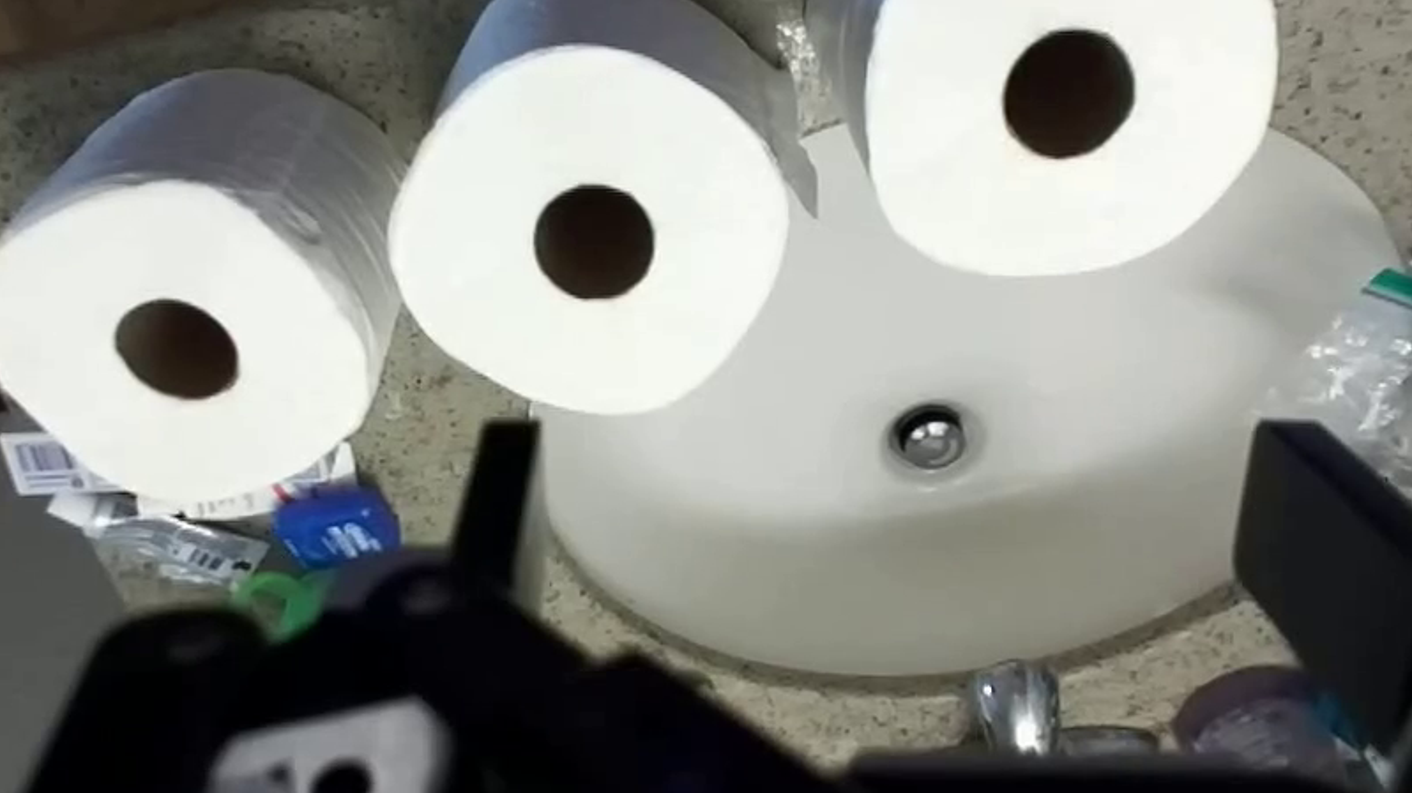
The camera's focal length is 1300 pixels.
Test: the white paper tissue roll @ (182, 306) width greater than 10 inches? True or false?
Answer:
false
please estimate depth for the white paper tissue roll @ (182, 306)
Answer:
18.7 inches
